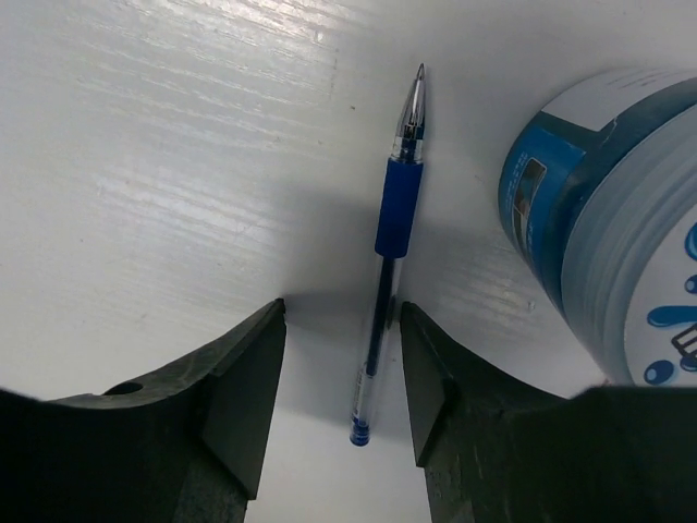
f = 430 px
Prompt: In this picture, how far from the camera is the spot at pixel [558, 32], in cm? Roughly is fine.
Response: Close to 11 cm.

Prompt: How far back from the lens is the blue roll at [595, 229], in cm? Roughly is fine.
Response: The camera is 7 cm from the blue roll at [595, 229].

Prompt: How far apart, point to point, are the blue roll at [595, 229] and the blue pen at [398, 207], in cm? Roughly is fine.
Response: Looks like 6 cm.

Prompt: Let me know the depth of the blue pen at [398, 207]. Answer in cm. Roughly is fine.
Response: Its depth is about 13 cm.

